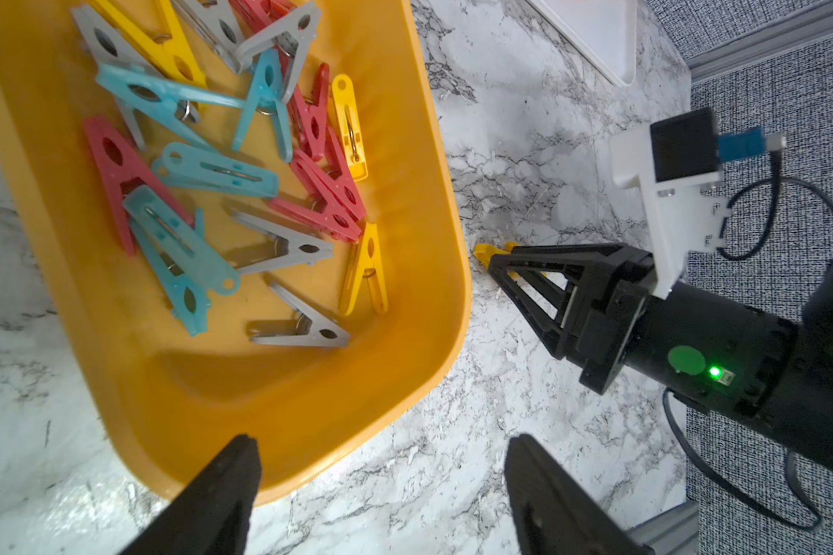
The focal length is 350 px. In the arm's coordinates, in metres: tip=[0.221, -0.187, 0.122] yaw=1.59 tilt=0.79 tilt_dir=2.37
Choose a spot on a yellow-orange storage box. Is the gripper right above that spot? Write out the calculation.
Yellow-orange storage box: at (299, 421)
Going straight down, the gripper lands at: (255, 366)
Gap right in the image ≈ 0.011 m
Gap up in the image ≈ -0.019 m
Image right, in the arm's axes = (cos(yaw), sin(yaw)) = (cos(1.59), sin(1.59)) = (-0.019, 1.000)
Image up, in the arm's axes = (-sin(yaw), cos(yaw)) = (-1.000, -0.019)
Move = gap right · image right + gap up · image up = 0.011 · (-0.019, 1.000) + (-0.019) · (-1.000, -0.019) = (0.019, 0.011) m
Target = tip + move = (0.221, -0.187) + (0.019, 0.011) = (0.240, -0.176) m
Distance to move = √(0.019² + 0.011²) = 0.022 m
Lined up (within 0.02 m)? 0.022 ≥ 0.02, so no
